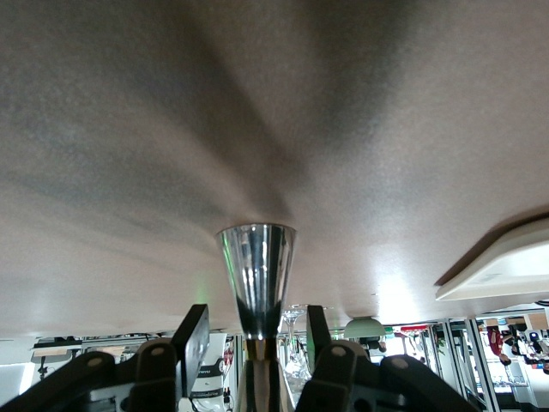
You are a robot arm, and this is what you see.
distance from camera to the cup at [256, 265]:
14.3 centimeters
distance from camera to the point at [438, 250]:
21.7 centimeters
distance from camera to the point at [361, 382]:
10.6 centimeters
